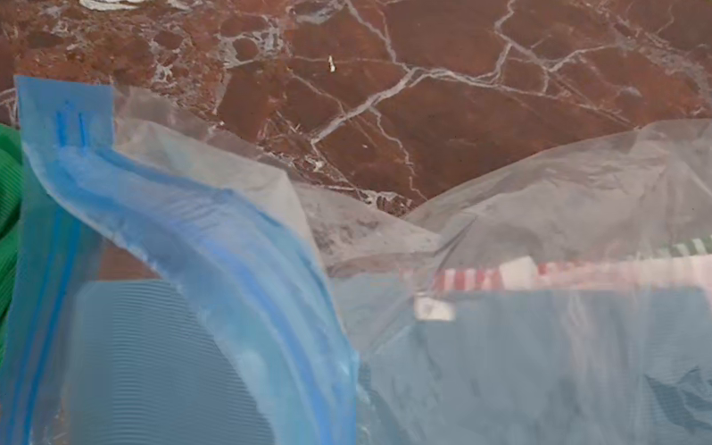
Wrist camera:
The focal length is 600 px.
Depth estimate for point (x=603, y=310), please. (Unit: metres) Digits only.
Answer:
0.271
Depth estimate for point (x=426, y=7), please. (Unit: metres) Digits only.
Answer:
0.416
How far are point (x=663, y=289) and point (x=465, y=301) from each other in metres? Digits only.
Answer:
0.093
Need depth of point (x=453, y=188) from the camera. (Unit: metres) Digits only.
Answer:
0.348
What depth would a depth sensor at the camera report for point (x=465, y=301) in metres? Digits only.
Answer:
0.265
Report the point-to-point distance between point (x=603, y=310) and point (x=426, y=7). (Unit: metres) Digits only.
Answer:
0.231
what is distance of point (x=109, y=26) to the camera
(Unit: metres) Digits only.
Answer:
0.420
